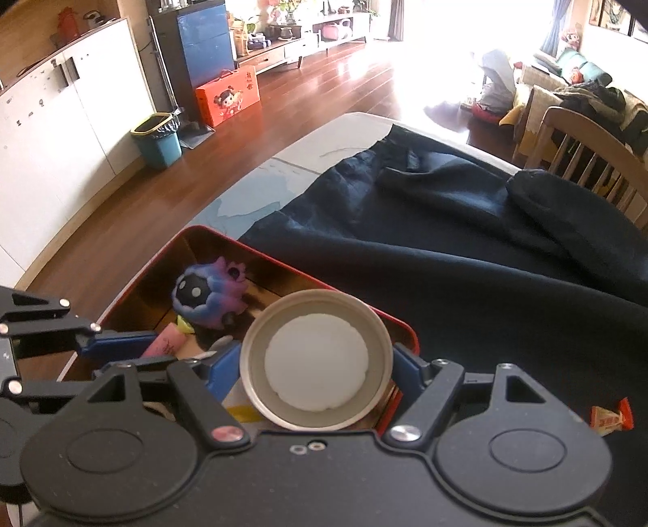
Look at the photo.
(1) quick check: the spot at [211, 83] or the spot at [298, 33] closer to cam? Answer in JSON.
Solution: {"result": "spot at [211, 83]"}
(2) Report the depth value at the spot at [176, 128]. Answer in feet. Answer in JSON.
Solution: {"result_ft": 4.9}
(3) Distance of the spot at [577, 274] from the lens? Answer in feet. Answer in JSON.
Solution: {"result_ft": 0.8}
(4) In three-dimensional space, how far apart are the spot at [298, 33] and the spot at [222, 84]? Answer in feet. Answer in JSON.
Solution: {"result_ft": 3.9}
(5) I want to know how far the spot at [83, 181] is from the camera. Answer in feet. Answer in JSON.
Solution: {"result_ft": 4.2}
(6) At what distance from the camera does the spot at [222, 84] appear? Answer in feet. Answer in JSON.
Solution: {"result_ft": 5.5}
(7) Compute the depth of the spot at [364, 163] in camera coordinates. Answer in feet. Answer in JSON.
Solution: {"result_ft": 1.1}
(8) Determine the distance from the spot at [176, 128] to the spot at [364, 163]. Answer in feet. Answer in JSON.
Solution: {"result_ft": 5.4}
